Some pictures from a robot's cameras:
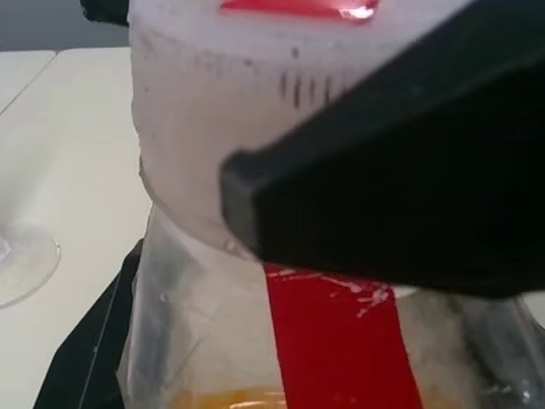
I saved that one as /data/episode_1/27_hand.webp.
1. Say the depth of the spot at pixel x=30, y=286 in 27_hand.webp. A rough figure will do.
28 centimetres
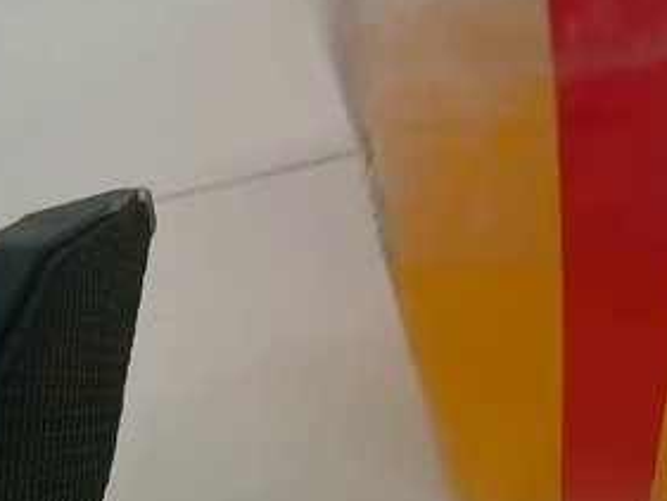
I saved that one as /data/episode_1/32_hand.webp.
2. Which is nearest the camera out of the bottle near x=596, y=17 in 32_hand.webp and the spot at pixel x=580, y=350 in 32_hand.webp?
the bottle near x=596, y=17 in 32_hand.webp
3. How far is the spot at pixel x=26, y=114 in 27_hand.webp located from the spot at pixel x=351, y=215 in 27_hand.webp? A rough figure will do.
46 centimetres
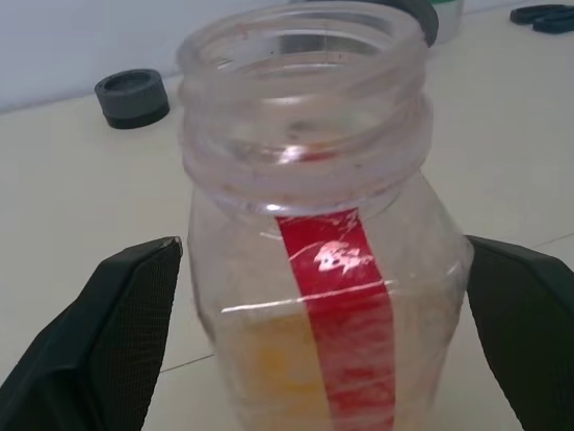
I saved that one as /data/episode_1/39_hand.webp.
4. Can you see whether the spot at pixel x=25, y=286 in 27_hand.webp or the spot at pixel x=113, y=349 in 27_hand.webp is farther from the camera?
the spot at pixel x=25, y=286 in 27_hand.webp
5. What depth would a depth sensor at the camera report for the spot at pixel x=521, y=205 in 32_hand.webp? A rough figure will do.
8 centimetres
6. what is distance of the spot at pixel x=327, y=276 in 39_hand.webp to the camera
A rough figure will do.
7 centimetres
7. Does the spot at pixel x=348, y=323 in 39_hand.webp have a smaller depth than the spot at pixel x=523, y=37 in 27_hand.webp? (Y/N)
N
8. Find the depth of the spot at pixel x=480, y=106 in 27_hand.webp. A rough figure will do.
4 centimetres
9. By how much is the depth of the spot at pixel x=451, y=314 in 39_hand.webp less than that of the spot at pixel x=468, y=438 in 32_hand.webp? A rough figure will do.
3 centimetres
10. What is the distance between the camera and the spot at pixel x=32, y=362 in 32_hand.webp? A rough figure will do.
7 centimetres
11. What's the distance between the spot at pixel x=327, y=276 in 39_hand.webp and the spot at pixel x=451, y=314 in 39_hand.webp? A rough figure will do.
3 centimetres
